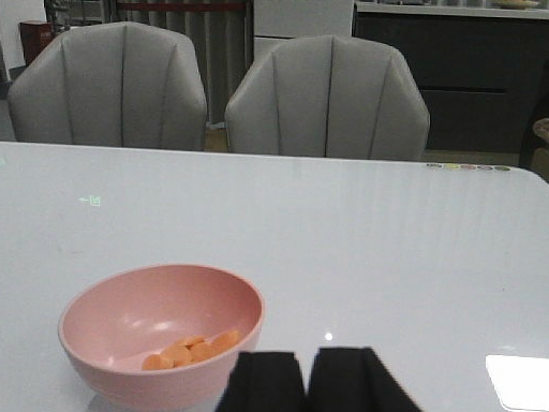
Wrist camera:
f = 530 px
The bowl has a width of 122 mm.
